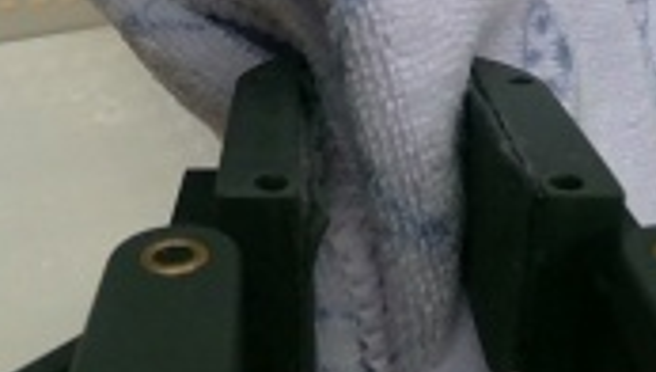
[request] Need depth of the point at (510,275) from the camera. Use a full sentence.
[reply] The camera is separated from the point at (510,275) by 83 millimeters.
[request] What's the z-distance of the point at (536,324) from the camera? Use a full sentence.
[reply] The image puts the point at (536,324) at a depth of 81 millimeters.
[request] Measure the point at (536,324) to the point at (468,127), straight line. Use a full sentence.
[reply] A straight line from the point at (536,324) to the point at (468,127) would be 23 millimeters long.
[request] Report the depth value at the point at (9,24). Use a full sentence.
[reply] The point at (9,24) is at a depth of 378 millimeters.
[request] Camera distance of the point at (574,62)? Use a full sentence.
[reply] The point at (574,62) is at a depth of 125 millimeters.
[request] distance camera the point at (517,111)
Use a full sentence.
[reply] Looking through the camera, the point at (517,111) is about 89 millimeters away.
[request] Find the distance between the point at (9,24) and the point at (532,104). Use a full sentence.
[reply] Between the point at (9,24) and the point at (532,104), the distance is 343 millimeters.
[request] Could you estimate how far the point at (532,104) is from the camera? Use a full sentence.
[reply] The depth of the point at (532,104) is 90 millimeters.
